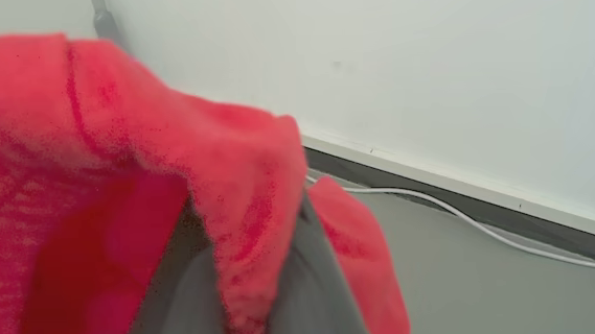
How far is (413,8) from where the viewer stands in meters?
0.519

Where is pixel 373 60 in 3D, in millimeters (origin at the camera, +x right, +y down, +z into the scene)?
(85, -119, 579)

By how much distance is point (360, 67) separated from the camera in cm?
59.3

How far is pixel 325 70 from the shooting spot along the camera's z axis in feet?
2.038

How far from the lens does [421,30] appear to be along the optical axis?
0.531 metres

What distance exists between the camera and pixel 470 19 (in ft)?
1.639

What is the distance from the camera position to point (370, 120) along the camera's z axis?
63.8cm

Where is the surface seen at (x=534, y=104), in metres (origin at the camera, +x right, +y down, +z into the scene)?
(0.229, -0.062, 0.529)

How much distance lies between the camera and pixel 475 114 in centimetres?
56.8

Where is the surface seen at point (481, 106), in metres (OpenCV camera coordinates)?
(0.189, -0.063, 0.558)

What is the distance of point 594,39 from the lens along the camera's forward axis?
0.462 meters

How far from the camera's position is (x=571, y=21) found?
0.461 metres
